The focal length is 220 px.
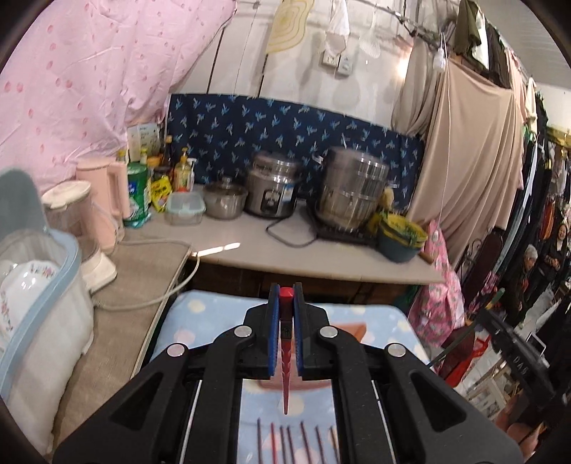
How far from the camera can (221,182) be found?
86.2 centimetres

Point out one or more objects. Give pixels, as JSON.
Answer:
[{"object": "red chopstick", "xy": [286, 357]}]

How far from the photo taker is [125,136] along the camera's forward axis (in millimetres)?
701

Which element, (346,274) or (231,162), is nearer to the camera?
(346,274)

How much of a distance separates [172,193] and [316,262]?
2.118ft

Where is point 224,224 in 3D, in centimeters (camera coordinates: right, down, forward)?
(-24.0, -2.7, 83.3)

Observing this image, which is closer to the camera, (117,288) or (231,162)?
(117,288)

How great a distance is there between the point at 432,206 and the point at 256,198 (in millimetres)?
1017

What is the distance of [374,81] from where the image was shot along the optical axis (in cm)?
100.9

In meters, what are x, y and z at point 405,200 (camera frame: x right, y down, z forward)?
(0.684, -0.179, 1.117)

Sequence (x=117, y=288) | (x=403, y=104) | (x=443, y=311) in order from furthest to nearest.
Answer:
(x=403, y=104)
(x=443, y=311)
(x=117, y=288)

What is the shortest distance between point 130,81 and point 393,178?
1.37 metres

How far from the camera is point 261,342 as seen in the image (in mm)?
71

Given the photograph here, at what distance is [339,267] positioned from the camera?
74.3 centimetres

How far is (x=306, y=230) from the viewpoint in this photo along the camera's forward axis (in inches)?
37.31

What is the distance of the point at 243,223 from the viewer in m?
0.88

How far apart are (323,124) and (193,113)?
0.68 m

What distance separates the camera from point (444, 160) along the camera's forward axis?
970 millimetres
